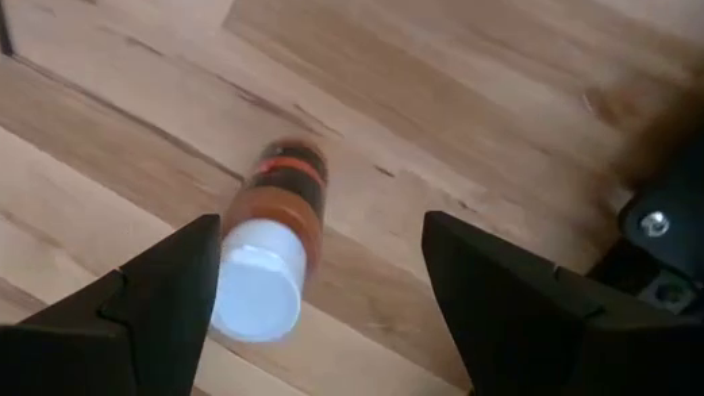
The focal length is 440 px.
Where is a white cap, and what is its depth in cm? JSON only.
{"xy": [262, 261], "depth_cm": 12.0}
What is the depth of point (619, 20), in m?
0.168
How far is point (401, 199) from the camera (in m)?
0.203
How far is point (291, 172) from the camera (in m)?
0.170
